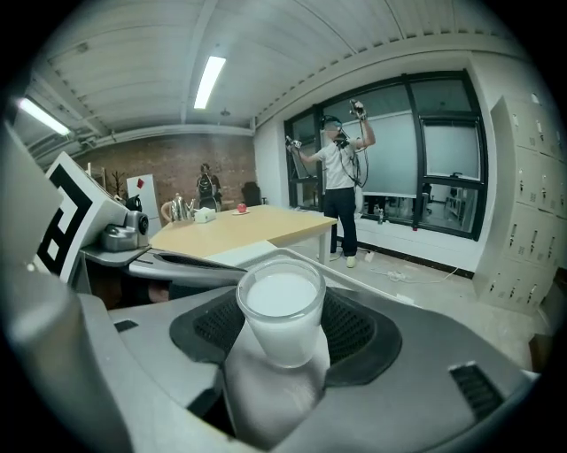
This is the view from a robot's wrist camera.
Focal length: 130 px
<question>how far away is the person @ x=341, y=177 from the camera in this shot
No need to be exact.</question>
<answer>1.3 meters from the camera.</answer>
<question>What's the distance from my viewpoint to the point at x=299, y=168? No need to be exact.</question>
<answer>It's 3.0 meters away.</answer>
<question>Q: distance between the point at x=264, y=159 and the person @ x=341, y=177? No need to be exact.</question>
<answer>Looks like 2.6 meters.</answer>
<question>how far the point at x=271, y=187 from the point at x=361, y=220
No need to be exact.</question>
<answer>Best guess: 2.2 meters.</answer>
